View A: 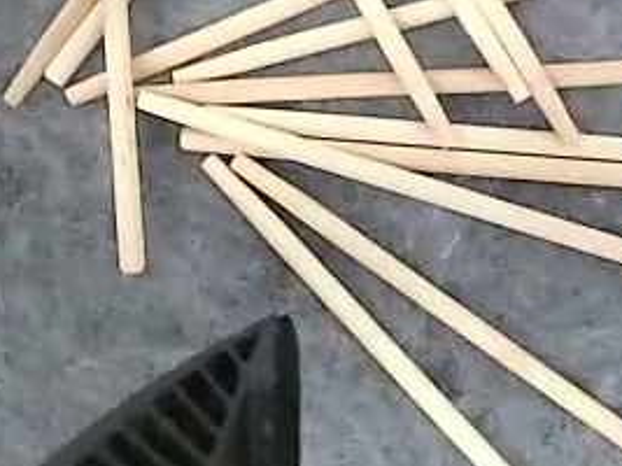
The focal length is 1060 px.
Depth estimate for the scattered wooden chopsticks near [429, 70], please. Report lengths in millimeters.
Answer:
244
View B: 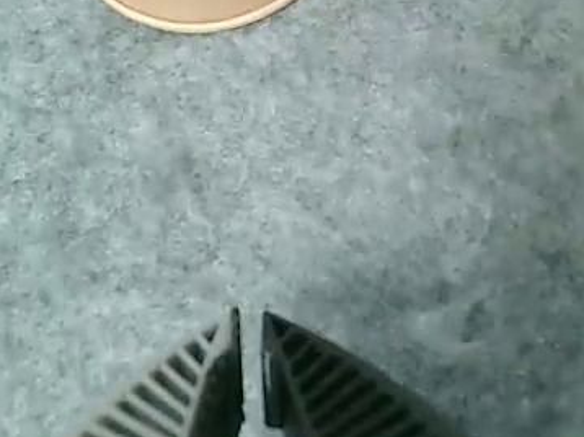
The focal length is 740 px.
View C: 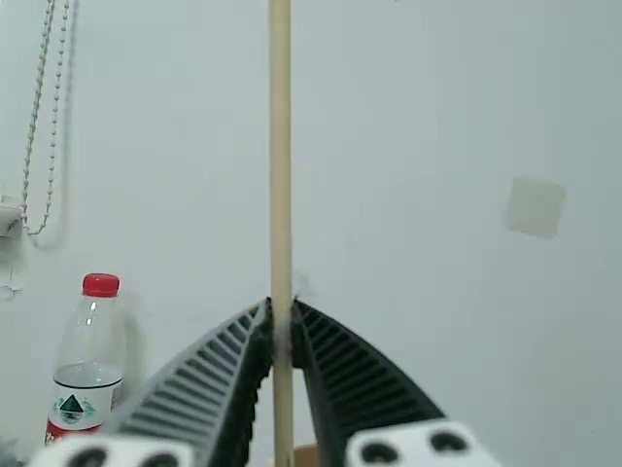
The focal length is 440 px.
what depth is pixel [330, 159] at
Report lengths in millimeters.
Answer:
450
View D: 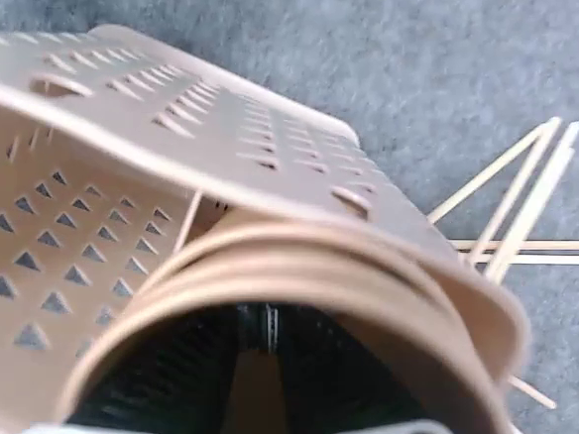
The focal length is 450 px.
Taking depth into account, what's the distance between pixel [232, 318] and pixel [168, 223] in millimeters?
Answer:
127
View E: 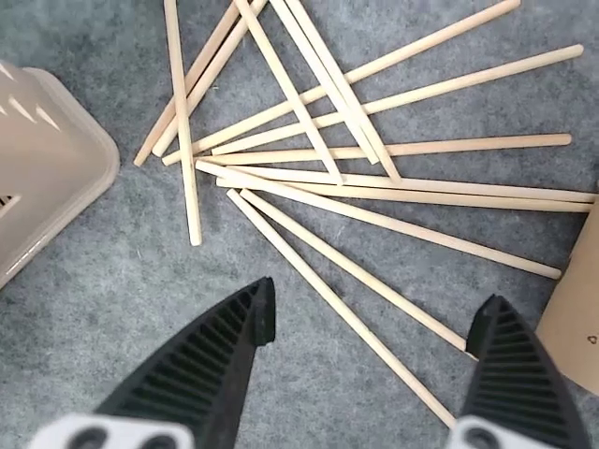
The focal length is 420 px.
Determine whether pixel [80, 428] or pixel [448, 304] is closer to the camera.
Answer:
pixel [80, 428]
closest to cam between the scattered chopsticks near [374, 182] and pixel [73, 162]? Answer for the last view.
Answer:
pixel [73, 162]
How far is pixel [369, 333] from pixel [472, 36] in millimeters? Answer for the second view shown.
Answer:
64
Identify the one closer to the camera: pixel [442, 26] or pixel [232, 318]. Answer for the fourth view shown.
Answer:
pixel [232, 318]
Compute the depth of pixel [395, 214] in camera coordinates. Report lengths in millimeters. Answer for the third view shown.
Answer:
456
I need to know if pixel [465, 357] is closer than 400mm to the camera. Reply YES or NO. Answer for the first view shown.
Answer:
YES
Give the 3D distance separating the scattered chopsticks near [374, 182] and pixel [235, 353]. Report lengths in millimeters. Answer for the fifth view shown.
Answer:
132
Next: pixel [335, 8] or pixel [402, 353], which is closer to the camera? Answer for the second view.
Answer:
pixel [402, 353]
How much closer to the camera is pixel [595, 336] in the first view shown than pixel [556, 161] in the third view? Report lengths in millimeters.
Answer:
222
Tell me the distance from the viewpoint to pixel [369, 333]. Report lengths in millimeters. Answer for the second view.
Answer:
134
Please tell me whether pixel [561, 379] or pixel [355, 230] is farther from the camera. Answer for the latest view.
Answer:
pixel [355, 230]
